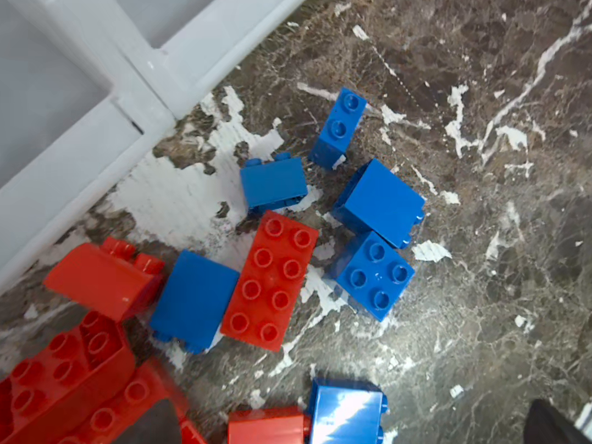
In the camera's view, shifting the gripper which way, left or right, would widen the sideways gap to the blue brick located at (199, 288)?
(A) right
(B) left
A
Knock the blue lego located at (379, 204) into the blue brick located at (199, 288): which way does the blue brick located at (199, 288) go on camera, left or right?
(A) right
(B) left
B
